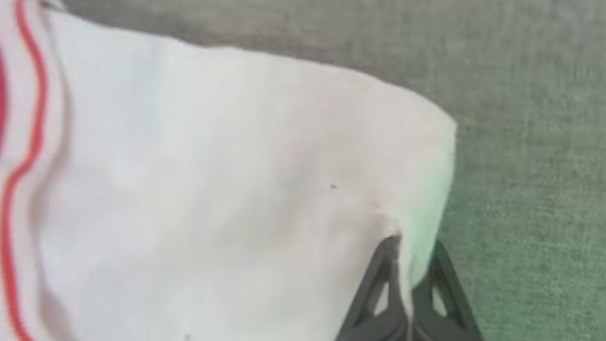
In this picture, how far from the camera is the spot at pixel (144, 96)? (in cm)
11.8 cm.
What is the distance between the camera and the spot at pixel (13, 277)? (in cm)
12.6 cm.
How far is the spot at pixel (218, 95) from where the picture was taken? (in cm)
11.4 cm.
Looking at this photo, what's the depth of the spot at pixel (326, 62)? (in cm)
11.4 cm.
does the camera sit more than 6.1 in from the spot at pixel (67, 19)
Nope.
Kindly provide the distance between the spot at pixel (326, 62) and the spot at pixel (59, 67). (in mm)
58 mm.
